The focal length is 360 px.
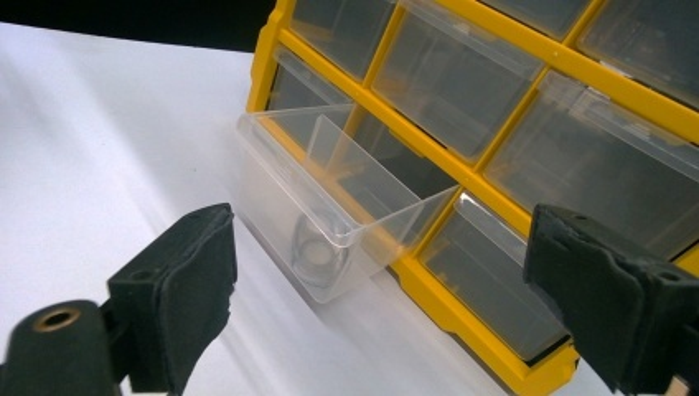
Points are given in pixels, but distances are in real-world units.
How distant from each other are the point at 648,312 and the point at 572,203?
184 millimetres

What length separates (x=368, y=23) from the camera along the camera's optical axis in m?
0.297

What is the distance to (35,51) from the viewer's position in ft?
1.227

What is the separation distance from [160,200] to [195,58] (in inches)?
12.07

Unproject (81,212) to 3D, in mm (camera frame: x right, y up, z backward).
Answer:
(-189, -10, -252)

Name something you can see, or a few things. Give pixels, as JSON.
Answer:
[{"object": "drawer", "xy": [330, 198]}]

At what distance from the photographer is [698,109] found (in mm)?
180

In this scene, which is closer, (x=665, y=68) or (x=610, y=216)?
(x=665, y=68)

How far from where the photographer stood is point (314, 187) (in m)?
0.206

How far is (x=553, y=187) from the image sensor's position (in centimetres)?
22.9

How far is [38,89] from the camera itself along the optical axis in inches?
13.06

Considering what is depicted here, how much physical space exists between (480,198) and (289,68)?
0.225 metres

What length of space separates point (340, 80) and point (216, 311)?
10.67 inches

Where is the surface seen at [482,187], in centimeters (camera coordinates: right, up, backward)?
(9.5, 0.7, -25.5)

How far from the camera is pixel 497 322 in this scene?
272mm

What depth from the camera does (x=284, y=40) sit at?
1.179 ft

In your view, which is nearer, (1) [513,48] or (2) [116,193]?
(1) [513,48]

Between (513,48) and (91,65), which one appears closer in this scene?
(513,48)
